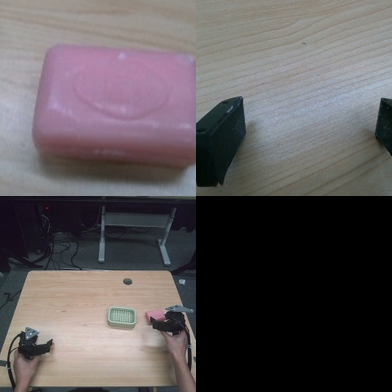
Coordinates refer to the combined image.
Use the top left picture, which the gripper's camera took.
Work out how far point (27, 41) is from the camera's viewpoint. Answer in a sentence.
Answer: It's 197 millimetres away.
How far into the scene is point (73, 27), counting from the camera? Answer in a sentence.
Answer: I'd say 204 millimetres.
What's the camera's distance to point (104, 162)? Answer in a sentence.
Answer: It's roughly 164 millimetres from the lens.
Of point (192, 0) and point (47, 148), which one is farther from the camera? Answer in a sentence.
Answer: My answer is point (192, 0).
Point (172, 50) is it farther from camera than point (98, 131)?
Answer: yes
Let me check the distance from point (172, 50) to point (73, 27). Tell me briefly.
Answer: approx 63 millimetres
